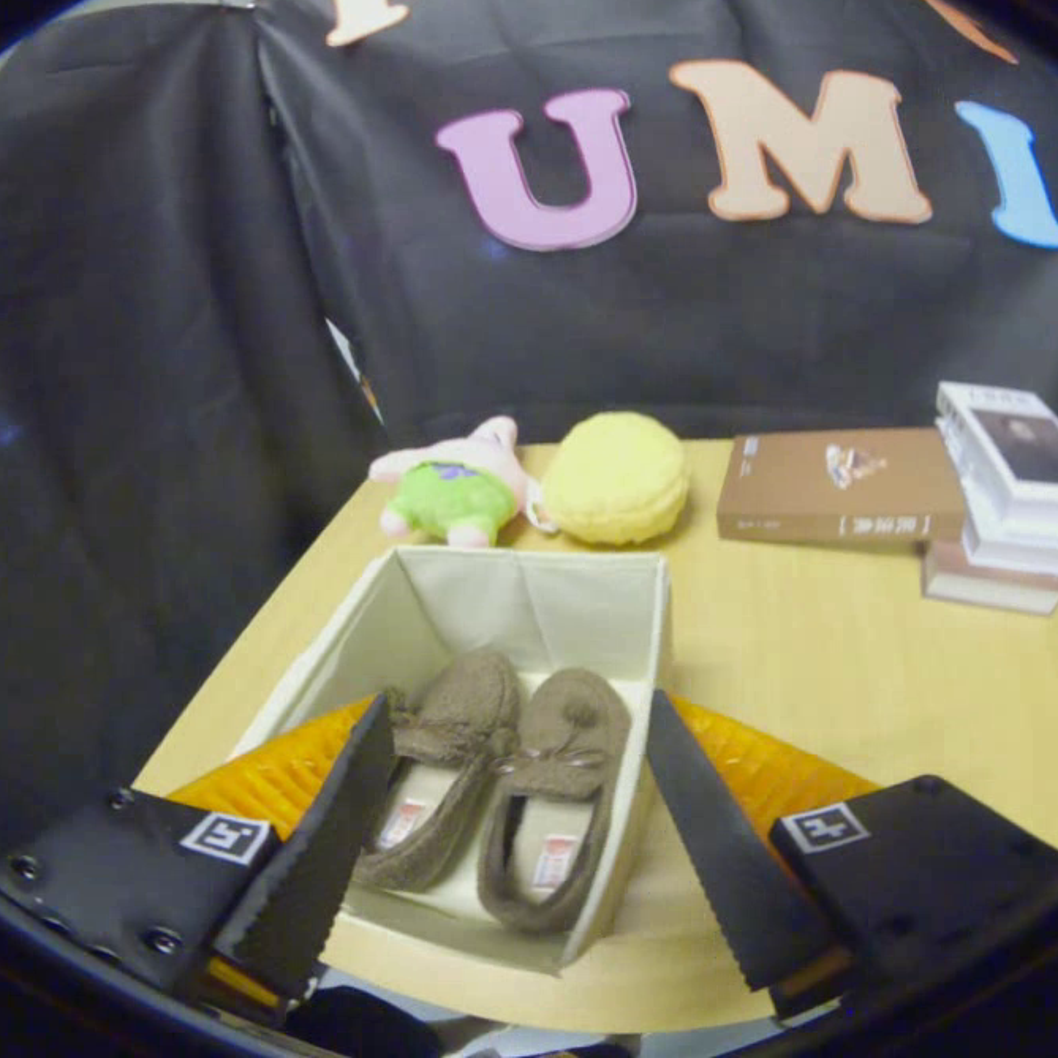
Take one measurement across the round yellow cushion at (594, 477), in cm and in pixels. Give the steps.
True span ≈ 15.2 cm
Endpoints: (544, 477), (687, 477)
Span in the image = 687 - 544 = 143 px
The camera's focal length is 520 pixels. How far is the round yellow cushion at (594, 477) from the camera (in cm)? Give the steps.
Distance = focal length · true span / span in the image = 520 · 15.2 / 143 = 55.3 cm
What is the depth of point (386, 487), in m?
0.785
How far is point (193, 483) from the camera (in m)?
0.589
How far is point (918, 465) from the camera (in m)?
0.460
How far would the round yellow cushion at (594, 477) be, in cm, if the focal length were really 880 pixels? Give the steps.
Distance = focal length · true span / span in the image = 880 · 15.2 / 143 = 93.5 cm
